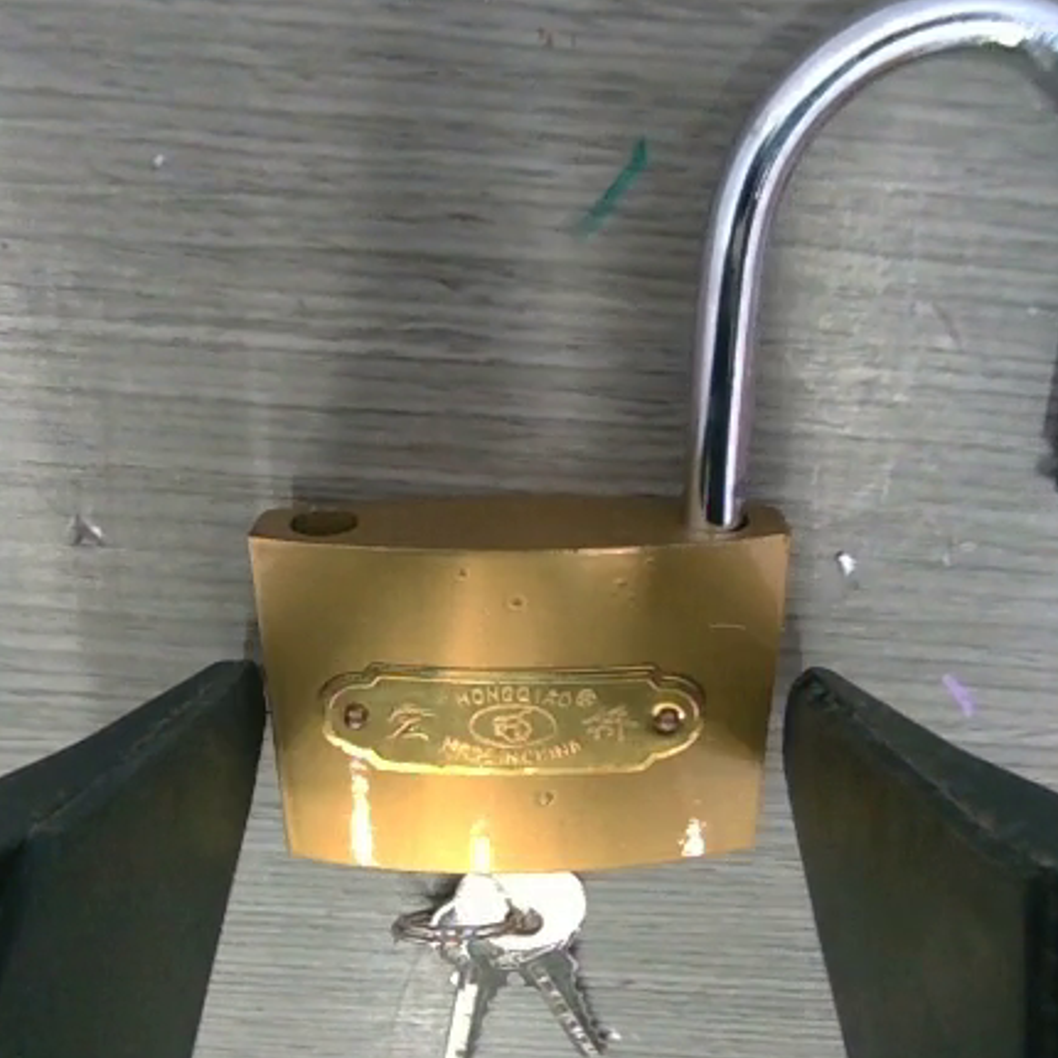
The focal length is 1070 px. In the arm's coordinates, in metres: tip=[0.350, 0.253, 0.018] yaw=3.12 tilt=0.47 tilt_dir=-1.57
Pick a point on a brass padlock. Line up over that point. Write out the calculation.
Brass padlock: pixel (522, 640)
Where the gripper would land: (514, 685)
Gap right in the image: about 0.002 m
Gap up in the image: about 0.014 m
Image right, in the arm's axes = (cos(yaw), sin(yaw)) = (cos(3.12), sin(3.12)) = (-1.000, 0.022)
Image up, in the arm's axes = (-sin(yaw), cos(yaw)) = (-0.022, -1.000)
Move = gap right * image right + gap up * image up = 0.002 * (-1.000, 0.022) + 0.014 * (-0.022, -1.000) = (-0.002, -0.014) m
New position = tip + move = (0.350, 0.253) + (-0.002, -0.014) = (0.348, 0.239) m
Distance to move = sqrt((-0.002)^2 + (-0.014)^2) = 0.014 m
Already lined up (within 0.02 m)? 0.014 < 0.02, so yes
